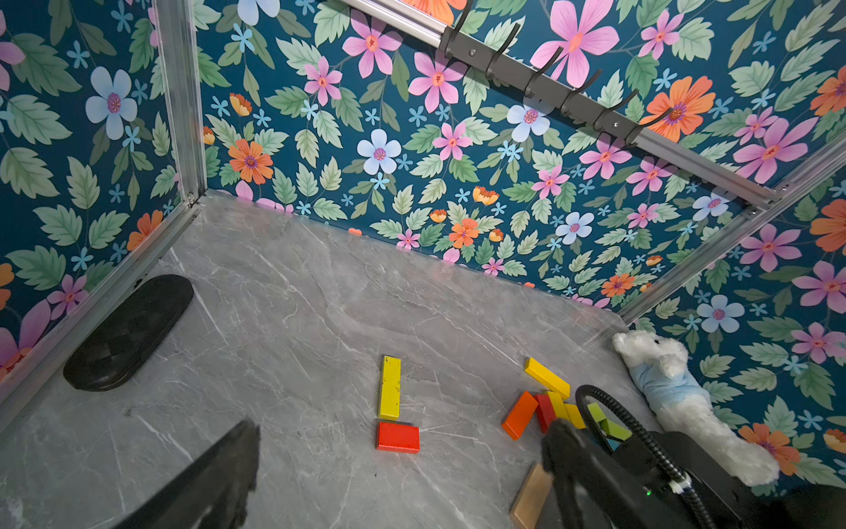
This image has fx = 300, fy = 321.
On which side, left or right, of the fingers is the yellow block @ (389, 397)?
left

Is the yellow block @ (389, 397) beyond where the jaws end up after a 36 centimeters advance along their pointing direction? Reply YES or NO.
NO

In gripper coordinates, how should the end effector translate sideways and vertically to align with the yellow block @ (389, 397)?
left 2.9 centimeters; down 27.3 centimeters

